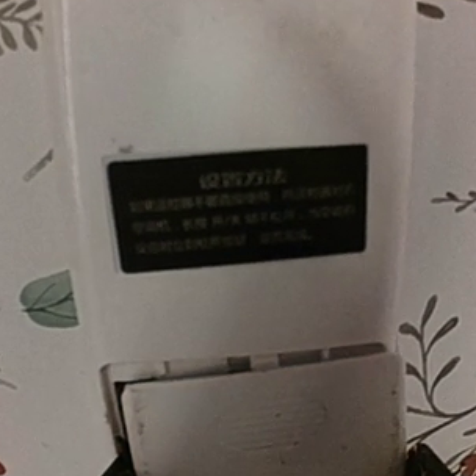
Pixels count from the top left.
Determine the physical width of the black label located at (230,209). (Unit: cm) 1.6 centimetres
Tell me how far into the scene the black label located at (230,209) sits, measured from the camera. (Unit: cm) 7.5 centimetres
